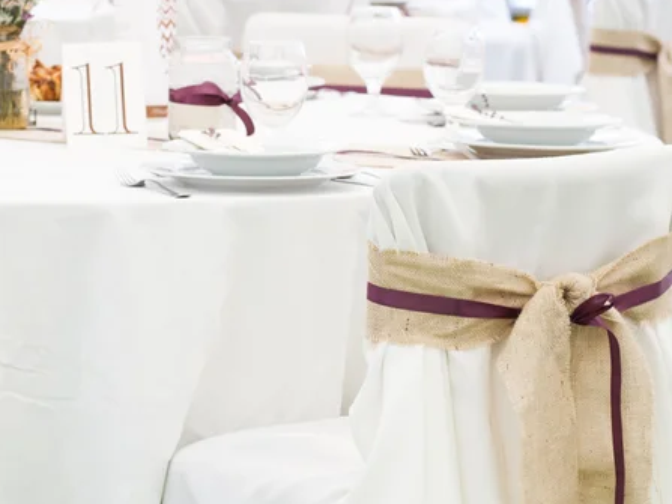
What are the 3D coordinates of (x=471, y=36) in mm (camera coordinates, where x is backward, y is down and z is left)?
(-3734, -350, -220)

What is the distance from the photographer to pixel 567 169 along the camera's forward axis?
2271mm

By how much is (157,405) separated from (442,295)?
54 centimetres

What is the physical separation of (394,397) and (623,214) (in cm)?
33

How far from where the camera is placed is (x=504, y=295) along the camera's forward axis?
227 cm

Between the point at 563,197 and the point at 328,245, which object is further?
the point at 328,245

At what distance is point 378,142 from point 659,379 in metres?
1.15

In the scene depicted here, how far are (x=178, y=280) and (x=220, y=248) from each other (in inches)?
2.4

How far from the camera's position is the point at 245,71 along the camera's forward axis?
11.1 feet

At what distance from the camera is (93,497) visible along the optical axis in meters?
2.70

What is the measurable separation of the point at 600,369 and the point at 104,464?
2.14 ft

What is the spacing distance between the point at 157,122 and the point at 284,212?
1.28 m

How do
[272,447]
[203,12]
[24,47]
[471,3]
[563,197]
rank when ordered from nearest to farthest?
[563,197] < [272,447] < [24,47] < [203,12] < [471,3]

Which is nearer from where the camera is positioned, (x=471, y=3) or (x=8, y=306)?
(x=8, y=306)

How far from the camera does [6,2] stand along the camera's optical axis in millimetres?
3499

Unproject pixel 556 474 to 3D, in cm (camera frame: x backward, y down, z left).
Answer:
(-225, 22, -22)

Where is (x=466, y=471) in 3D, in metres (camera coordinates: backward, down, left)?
(-2.28, 0.22, -0.13)

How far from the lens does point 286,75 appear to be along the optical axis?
334cm

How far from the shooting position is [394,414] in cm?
220

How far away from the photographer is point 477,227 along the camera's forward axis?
2.24 meters

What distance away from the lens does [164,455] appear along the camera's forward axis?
2.70 m

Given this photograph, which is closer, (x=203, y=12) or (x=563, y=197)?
(x=563, y=197)

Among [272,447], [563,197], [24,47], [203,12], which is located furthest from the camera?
[203,12]
